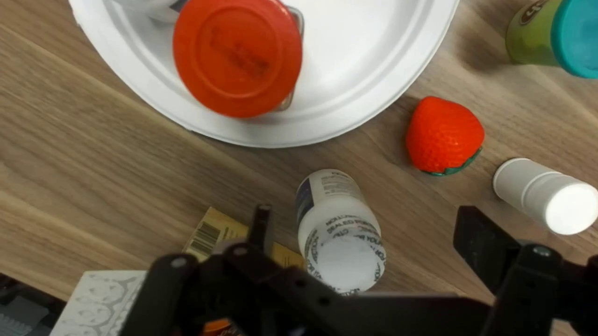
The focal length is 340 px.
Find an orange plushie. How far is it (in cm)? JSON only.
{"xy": [444, 135], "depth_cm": 19.5}
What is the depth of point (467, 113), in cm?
20.1
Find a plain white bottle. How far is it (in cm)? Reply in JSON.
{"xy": [544, 196], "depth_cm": 19.9}
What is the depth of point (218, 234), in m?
0.219
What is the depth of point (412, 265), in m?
0.266
